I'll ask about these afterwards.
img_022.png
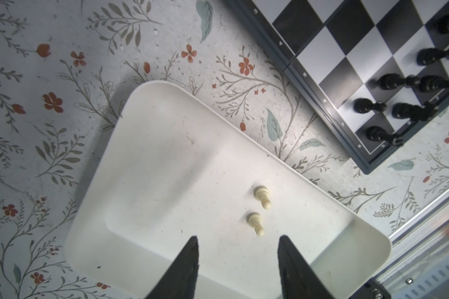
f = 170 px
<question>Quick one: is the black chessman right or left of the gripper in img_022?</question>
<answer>right</answer>
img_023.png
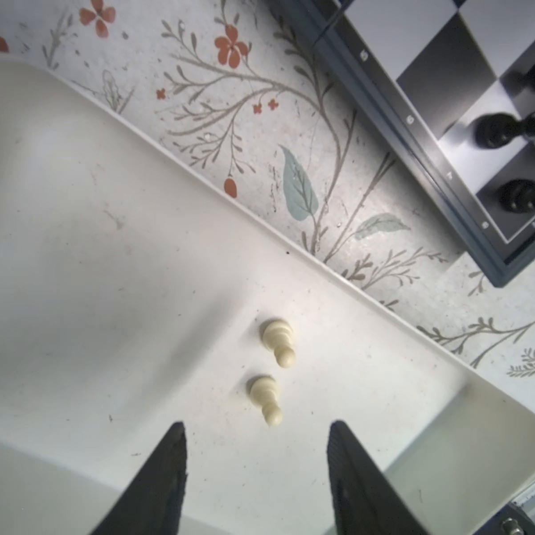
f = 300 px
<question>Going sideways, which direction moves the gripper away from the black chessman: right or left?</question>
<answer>left</answer>
